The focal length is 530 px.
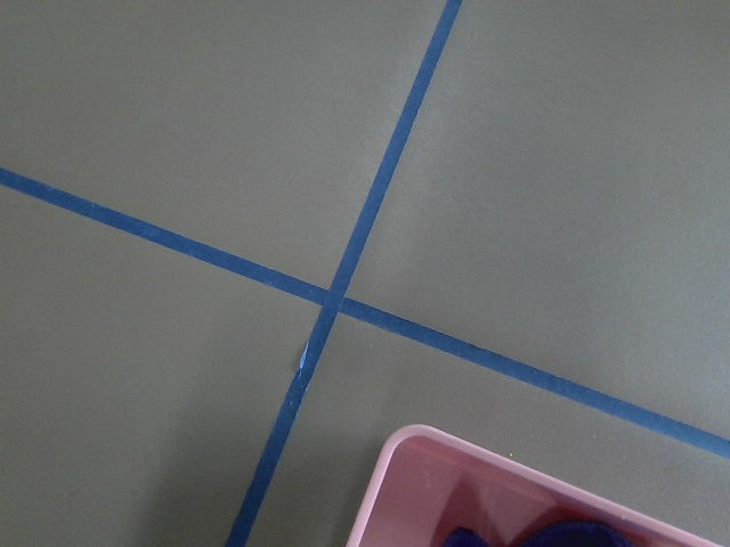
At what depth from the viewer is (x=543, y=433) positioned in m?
0.304

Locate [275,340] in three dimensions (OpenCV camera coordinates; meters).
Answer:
(-0.054, 0.041, 0.312)

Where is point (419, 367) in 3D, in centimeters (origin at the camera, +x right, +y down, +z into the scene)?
(3.1, 5.7, 31.1)

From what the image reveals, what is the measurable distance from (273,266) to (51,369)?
0.456ft

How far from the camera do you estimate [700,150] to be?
0.354m

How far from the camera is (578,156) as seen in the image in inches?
13.77

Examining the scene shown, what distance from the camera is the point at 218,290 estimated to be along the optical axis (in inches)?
12.54

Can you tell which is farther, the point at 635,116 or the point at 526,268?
the point at 635,116

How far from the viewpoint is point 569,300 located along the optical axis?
0.325 m

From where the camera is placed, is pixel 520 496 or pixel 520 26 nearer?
pixel 520 496

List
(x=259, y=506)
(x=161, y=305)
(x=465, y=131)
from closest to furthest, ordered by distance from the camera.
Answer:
(x=259, y=506) < (x=161, y=305) < (x=465, y=131)

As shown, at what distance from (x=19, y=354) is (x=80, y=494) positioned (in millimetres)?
87

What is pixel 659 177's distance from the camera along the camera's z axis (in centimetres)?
34.8

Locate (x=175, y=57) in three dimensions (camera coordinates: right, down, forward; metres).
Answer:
(-0.130, -0.145, 0.357)

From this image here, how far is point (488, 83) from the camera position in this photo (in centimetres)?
36.1

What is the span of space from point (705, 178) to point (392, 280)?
0.725 feet

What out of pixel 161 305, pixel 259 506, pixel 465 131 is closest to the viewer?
pixel 259 506

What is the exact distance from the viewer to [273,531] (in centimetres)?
28.7

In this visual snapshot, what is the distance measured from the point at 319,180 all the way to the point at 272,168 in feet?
0.105

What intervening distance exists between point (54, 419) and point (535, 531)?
27.5 cm

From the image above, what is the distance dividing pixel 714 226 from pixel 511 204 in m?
0.133

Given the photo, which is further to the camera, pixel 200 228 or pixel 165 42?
pixel 165 42

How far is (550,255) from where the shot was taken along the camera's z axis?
1.089 ft
